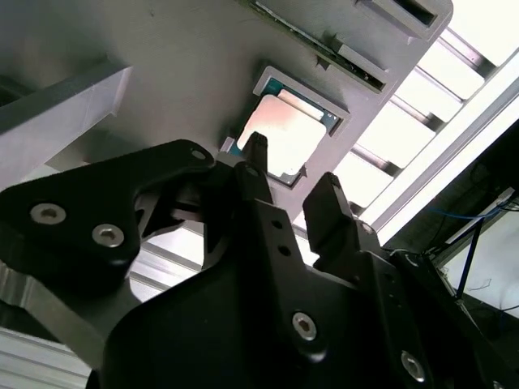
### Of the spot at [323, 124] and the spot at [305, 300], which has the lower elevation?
spot at [323, 124]

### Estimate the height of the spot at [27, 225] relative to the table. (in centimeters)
14.5

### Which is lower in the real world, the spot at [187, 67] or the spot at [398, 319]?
spot at [187, 67]

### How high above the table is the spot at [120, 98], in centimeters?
0.0

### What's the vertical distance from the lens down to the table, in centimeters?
19.5

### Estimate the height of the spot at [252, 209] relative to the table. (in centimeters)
12.0

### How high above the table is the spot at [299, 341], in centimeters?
16.0

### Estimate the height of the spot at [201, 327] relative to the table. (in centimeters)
15.7

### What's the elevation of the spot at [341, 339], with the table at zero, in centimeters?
15.4

